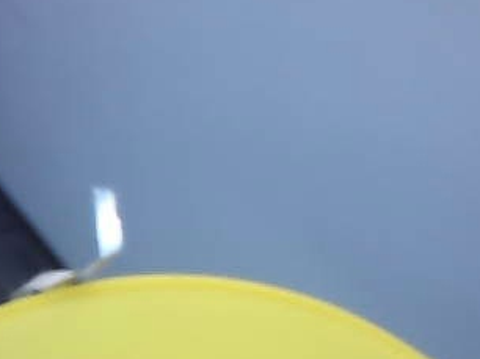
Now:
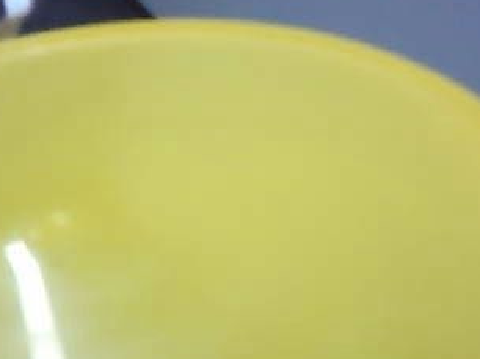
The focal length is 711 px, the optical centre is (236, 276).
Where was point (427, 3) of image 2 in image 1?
[217, 232]
